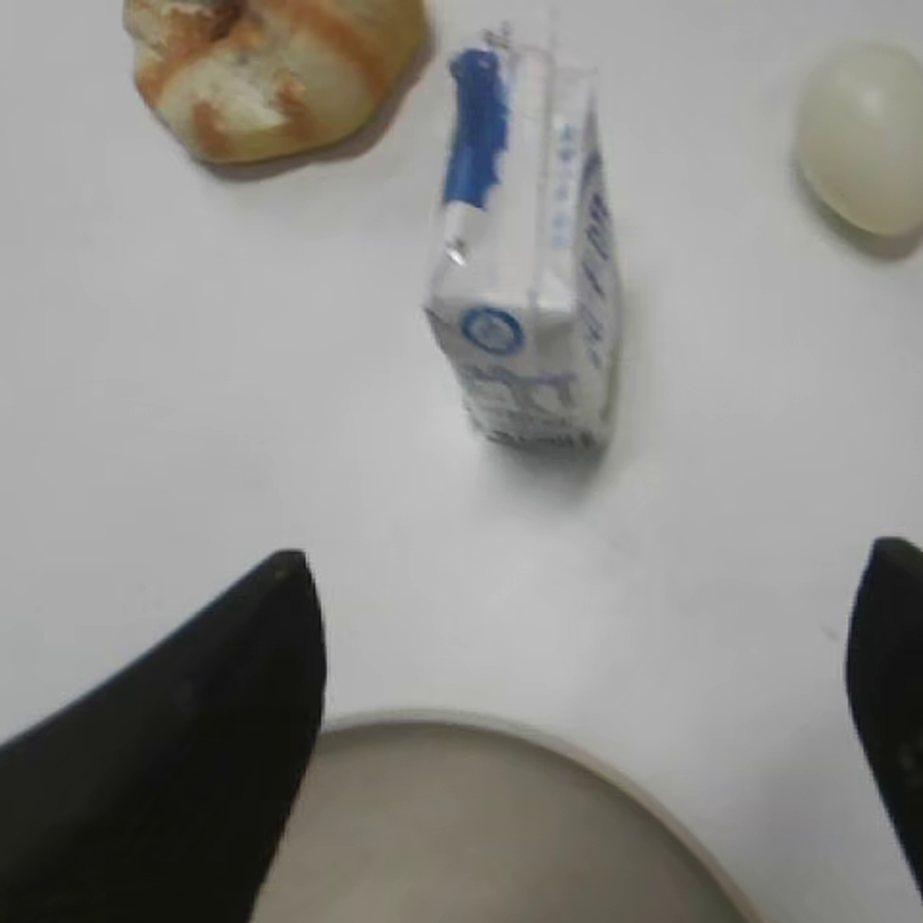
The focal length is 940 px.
the milk lateral displacement from the jaws (m): left 0.013
the milk along-axis offset from the jaw tips (m): 0.093
